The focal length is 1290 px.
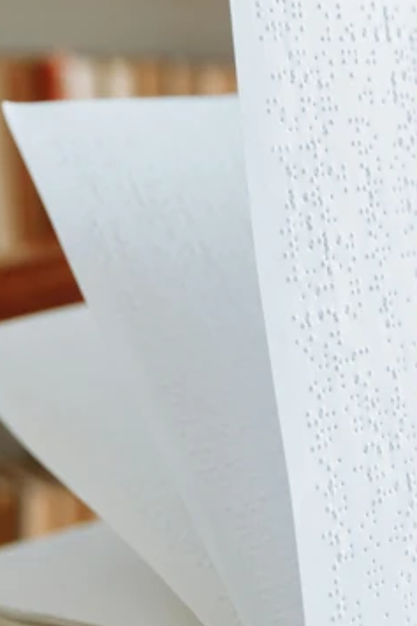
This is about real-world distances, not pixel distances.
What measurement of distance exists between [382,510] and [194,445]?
6 centimetres

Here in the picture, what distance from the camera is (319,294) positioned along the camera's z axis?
30 centimetres

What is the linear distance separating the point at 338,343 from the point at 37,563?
7.6 inches

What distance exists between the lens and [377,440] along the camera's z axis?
0.31m

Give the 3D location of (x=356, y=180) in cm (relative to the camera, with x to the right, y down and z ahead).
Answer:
(4, -3, 31)

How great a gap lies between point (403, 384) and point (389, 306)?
2cm

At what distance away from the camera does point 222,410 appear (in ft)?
1.08

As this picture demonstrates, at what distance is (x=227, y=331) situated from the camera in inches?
13.2

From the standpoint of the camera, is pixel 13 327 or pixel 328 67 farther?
pixel 13 327

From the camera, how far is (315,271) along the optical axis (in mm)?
298

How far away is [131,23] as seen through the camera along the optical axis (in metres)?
1.22

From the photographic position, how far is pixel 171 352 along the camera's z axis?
341 mm

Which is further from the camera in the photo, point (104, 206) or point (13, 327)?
point (13, 327)

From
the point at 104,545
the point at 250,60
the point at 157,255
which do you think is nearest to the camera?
the point at 250,60

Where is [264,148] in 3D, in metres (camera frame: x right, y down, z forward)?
(0.01, -0.04, 0.29)

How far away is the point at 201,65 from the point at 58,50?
0.44 ft

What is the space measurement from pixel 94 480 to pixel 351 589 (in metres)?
0.12

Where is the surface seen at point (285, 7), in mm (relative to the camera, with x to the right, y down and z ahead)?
(18, -72, 299)

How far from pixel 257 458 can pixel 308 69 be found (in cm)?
10

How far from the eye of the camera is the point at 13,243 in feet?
3.26

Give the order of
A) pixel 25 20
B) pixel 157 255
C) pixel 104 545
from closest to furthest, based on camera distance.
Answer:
pixel 157 255, pixel 104 545, pixel 25 20

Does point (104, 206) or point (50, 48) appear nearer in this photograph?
point (104, 206)

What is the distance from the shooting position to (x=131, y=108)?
38 cm
